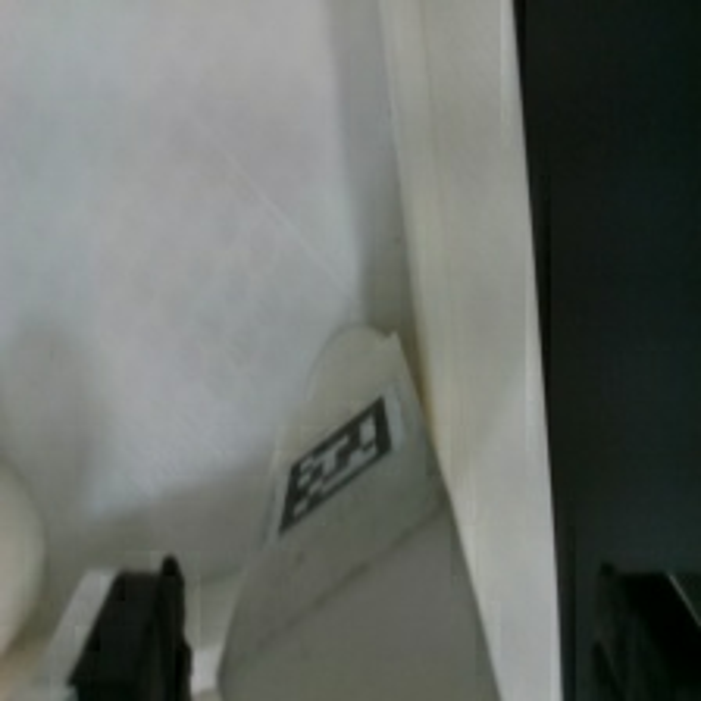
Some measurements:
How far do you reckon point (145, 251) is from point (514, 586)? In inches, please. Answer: around 4.6 in
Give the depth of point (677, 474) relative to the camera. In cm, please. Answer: around 15.7 cm
